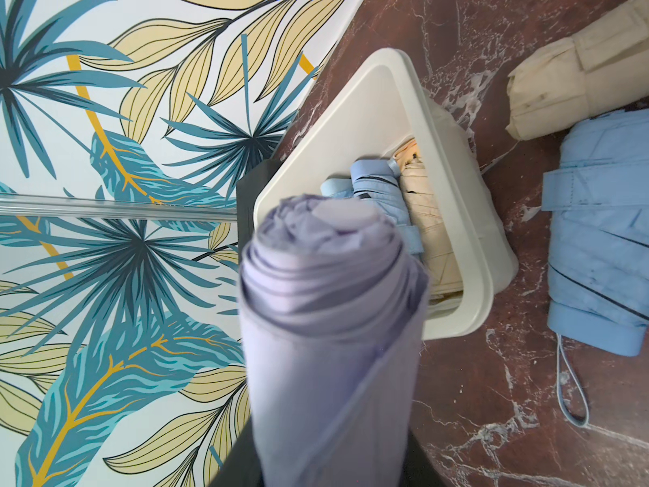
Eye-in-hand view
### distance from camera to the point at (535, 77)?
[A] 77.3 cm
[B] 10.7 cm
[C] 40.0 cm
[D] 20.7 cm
[D] 20.7 cm

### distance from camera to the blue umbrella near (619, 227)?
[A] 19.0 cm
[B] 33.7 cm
[A] 19.0 cm

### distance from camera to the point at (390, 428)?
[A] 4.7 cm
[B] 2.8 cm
[A] 4.7 cm

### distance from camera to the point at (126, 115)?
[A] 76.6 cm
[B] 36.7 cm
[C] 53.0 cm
[C] 53.0 cm

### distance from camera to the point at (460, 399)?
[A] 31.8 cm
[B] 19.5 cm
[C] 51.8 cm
[A] 31.8 cm

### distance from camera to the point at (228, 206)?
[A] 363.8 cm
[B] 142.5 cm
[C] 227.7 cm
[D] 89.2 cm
[D] 89.2 cm

